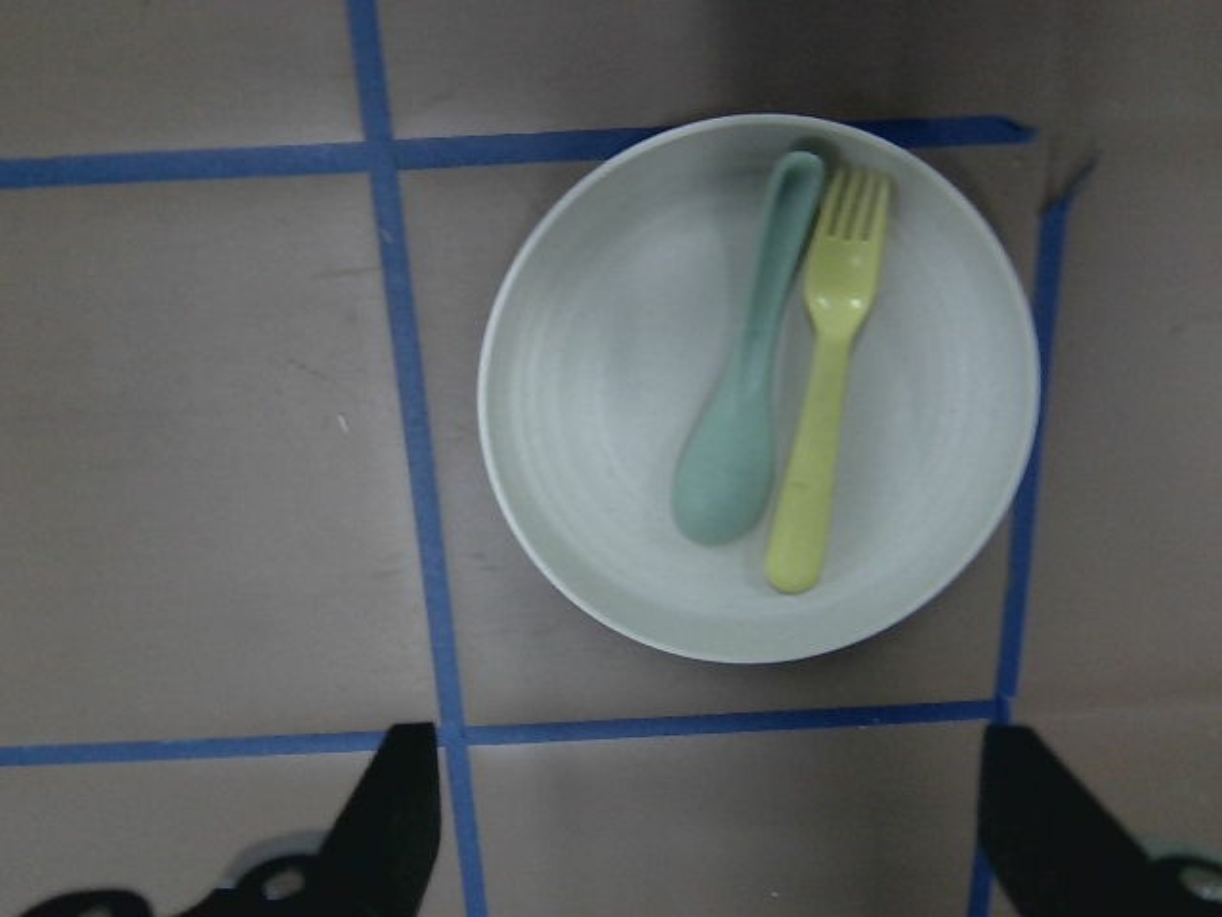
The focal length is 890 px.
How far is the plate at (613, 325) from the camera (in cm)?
32.4
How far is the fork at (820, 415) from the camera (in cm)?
34.0
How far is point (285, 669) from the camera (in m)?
0.383
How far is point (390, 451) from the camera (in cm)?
35.1
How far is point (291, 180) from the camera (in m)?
0.316
